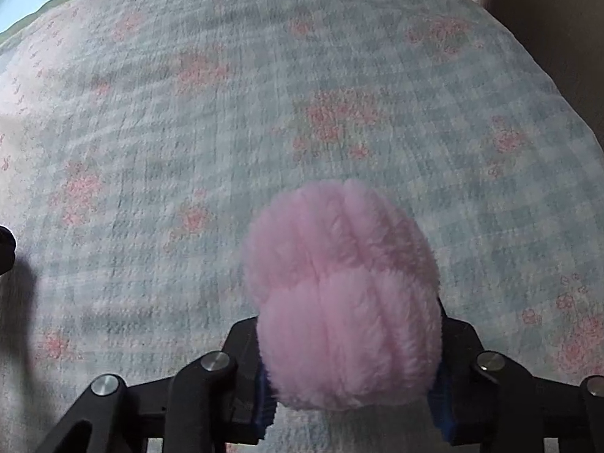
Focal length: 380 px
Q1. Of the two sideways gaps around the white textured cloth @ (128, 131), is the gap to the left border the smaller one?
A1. Yes

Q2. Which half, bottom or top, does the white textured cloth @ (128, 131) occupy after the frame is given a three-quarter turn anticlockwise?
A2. Top

